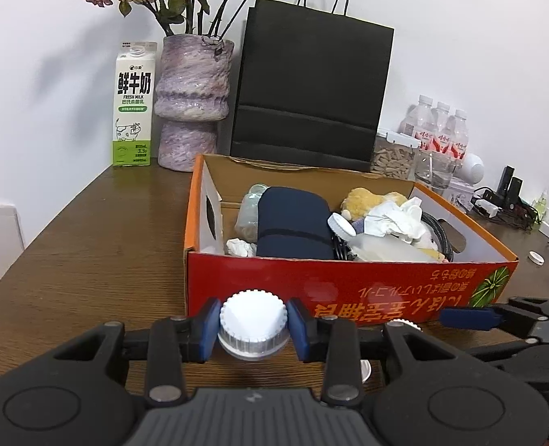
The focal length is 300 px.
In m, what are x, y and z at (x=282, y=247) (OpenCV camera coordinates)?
(0.007, 0.020, 0.248)

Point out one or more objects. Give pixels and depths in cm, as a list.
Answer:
- white cap [253, 326]: 13.5 cm

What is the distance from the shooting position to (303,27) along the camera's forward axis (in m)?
0.437

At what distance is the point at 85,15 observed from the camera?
435mm

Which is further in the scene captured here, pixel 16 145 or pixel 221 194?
pixel 16 145

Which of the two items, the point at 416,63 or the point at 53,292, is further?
the point at 416,63

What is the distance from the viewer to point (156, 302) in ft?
0.734

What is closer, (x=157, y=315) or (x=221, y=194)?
(x=157, y=315)

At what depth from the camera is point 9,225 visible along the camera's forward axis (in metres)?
0.599

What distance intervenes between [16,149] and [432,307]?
2.837 ft

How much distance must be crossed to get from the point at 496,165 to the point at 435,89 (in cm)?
33.8

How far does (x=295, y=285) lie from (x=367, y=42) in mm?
466

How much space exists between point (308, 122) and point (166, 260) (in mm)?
352

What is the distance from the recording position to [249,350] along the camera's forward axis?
0.131m

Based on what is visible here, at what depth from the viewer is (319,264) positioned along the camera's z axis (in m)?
0.185

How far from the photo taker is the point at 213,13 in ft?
1.573

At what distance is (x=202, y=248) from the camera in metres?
0.197

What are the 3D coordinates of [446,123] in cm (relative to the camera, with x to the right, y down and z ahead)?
(41.7, -24.0, 62.1)
